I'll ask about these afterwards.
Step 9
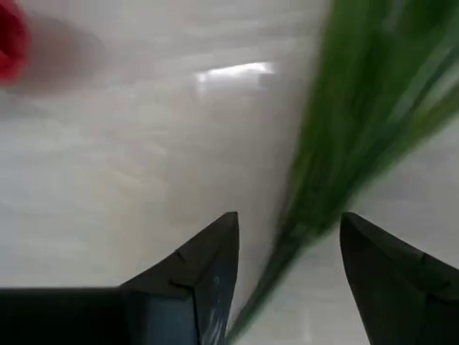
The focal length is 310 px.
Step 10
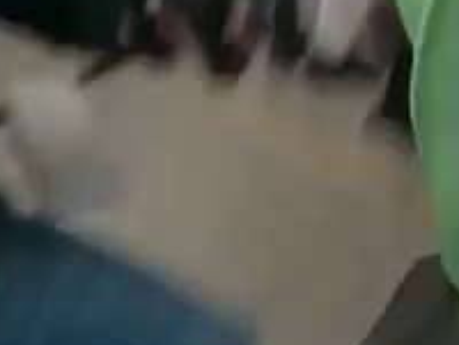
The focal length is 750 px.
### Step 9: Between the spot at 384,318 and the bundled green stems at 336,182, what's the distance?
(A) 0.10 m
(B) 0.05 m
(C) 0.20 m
B

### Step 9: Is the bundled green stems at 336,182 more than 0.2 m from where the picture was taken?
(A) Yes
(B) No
B

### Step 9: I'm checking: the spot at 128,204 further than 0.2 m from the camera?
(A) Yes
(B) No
B

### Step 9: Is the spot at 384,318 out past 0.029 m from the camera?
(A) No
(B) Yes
B

